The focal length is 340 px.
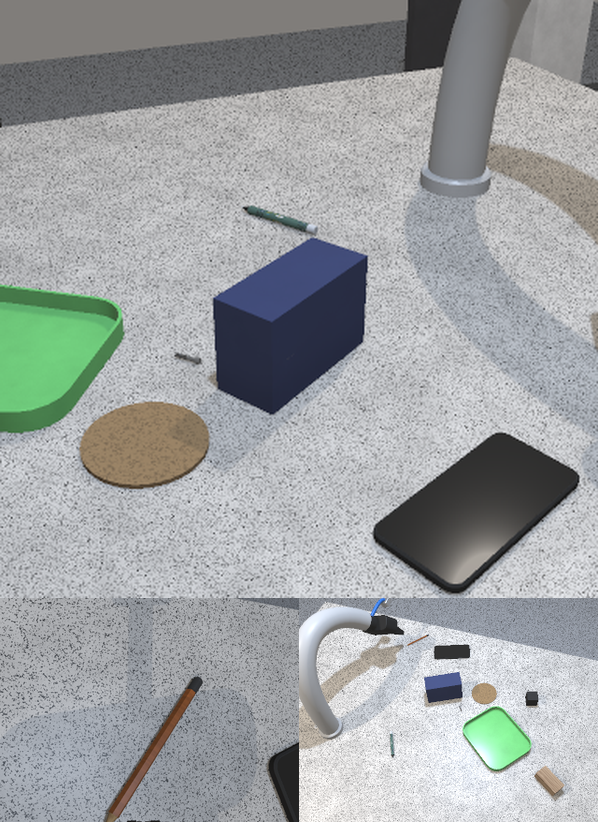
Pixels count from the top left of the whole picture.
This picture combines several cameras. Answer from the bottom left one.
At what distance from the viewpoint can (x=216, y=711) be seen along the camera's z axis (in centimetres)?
24.4

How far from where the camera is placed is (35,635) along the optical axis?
20.4 cm

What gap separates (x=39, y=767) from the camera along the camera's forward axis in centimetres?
18.9

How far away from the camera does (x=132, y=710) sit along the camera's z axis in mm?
218

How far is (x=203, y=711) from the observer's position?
240mm

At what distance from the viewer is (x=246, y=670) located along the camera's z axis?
0.864 ft

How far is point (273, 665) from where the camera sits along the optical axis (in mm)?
275

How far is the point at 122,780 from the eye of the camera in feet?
0.676
